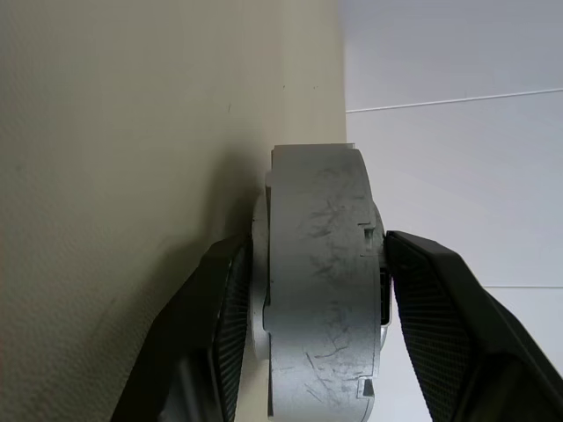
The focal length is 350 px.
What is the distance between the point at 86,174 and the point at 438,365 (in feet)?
0.264

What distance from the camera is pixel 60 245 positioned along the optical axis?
0.202 feet

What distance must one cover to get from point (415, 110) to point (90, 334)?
72.4 centimetres

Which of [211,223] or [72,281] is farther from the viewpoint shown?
[211,223]

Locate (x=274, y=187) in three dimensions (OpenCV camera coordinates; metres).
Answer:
(-0.002, -0.007, 0.098)

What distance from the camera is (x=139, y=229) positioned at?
7.6 cm

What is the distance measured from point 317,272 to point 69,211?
0.178 feet

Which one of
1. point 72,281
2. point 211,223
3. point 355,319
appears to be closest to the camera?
point 72,281

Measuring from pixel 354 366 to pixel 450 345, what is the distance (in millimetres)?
29

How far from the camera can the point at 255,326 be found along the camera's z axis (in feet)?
0.309

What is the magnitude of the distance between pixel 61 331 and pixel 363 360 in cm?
6.7

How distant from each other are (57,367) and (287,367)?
0.050 meters

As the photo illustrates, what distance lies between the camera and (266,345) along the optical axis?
0.096 metres

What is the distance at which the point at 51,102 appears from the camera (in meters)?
0.062

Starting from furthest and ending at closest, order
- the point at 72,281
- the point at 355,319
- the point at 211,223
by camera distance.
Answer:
the point at 211,223
the point at 355,319
the point at 72,281

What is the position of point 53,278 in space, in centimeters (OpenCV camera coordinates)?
(-4.0, 1.2, 6.0)

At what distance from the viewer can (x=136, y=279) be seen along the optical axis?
75 millimetres

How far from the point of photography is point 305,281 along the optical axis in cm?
8.4

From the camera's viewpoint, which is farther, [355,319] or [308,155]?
[308,155]

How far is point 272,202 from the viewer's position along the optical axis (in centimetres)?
9.4

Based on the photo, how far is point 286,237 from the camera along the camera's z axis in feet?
0.289

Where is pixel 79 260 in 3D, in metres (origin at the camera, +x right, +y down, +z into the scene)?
(-0.038, 0.009, 0.064)

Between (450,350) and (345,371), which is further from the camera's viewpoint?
(345,371)
